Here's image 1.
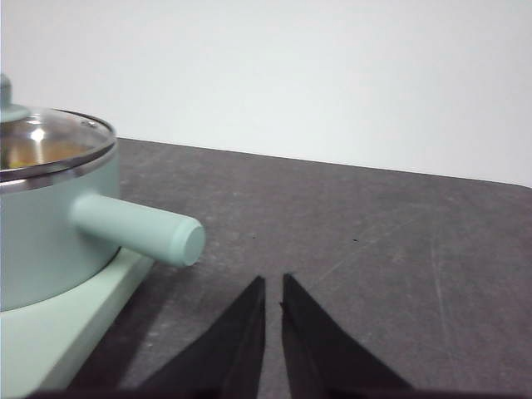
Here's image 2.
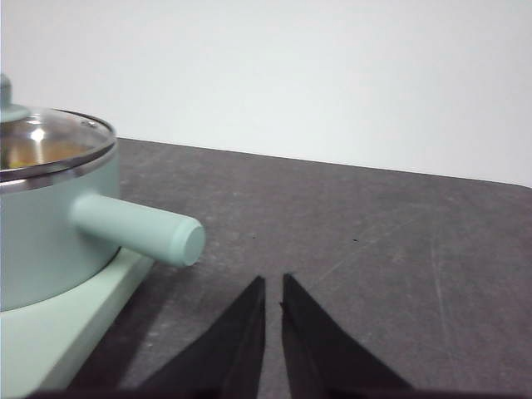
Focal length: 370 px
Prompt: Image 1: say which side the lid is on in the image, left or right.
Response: left

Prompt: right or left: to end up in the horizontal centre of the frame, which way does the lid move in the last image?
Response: right

